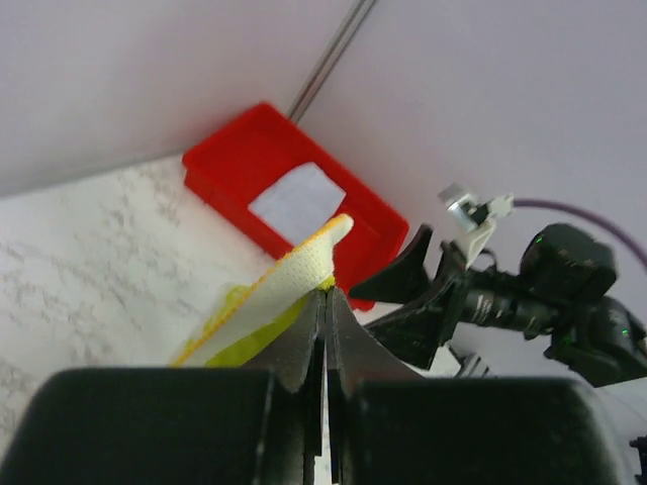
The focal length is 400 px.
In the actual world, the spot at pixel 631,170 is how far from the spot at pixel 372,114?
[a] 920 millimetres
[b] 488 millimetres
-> [b]
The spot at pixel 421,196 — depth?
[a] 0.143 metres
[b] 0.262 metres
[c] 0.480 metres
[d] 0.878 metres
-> [d]
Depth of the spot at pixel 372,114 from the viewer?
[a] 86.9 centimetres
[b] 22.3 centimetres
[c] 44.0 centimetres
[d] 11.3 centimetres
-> [a]
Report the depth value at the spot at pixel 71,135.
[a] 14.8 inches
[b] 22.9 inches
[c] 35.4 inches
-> [b]
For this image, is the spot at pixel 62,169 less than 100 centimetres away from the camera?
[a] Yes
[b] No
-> [a]
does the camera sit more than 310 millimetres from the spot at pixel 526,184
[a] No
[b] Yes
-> [b]
